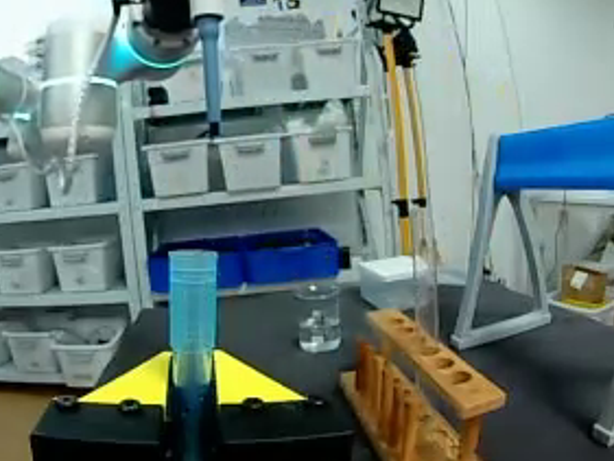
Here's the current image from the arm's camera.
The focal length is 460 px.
<question>Is the surface at column 147, row 42 or the surface at column 400, row 53 the nearer one?</question>
<answer>The surface at column 147, row 42</answer>
<question>Work out how much farther the surface at column 248, row 158 lies from the camera than the surface at column 101, row 33 does.</question>
<answer>Roughly 145 centimeters</answer>
<question>Can you tell me which is farther away, the surface at column 81, row 20 or the surface at column 442, row 232?</question>
<answer>The surface at column 442, row 232</answer>
<question>What depth would a depth sensor at the camera report for the surface at column 40, row 29?</question>
<answer>Roughly 225 centimeters</answer>
<question>If you measured straight from the surface at column 442, row 232 to the surface at column 400, row 53 with a ruler, what would you get?</question>
<answer>Roughly 116 centimeters</answer>
<question>Next, the distance between the surface at column 81, row 20 and the surface at column 101, row 33.</question>
<answer>Roughly 3 centimeters</answer>
<question>Give me the direct distance from the surface at column 248, row 158 to the surface at column 40, row 29.</question>
<answer>Roughly 163 centimeters</answer>
